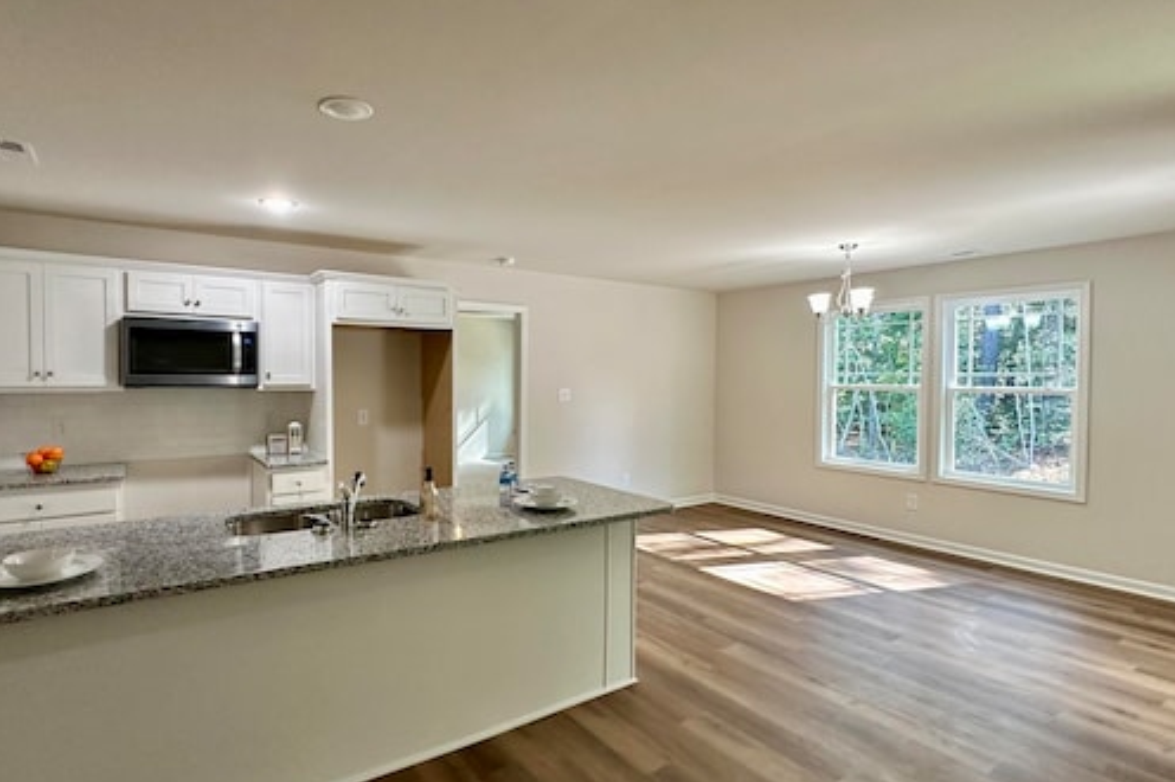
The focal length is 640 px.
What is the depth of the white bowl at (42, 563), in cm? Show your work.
Endpoints: (1, 564), (73, 554)
Real size ≈ 20.1 cm
Apparent size = √((73 − 1)² + (564 − 554)²) = 73 px
Distance from the camera = focal length × real size / apparent size = 640 × 20.1 / 73 = 176.2 cm
